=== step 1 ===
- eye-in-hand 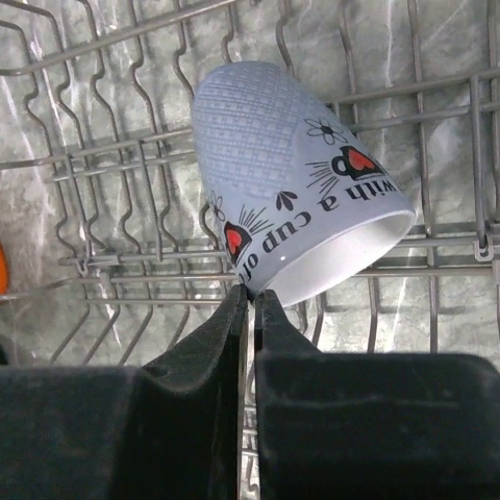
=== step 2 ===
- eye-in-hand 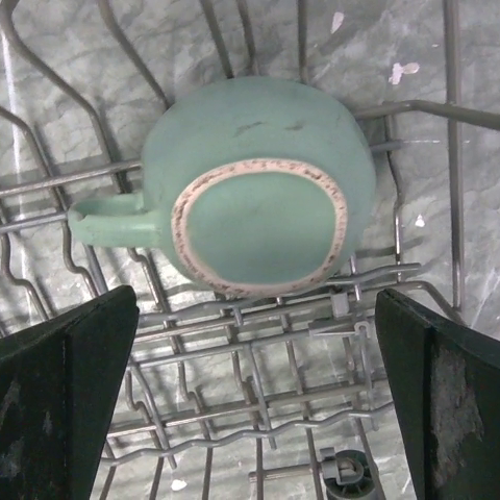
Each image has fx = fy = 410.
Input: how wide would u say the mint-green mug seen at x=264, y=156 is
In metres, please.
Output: 0.083 meters
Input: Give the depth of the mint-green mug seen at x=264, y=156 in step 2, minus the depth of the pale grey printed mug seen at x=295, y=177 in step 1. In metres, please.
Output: -0.027 meters
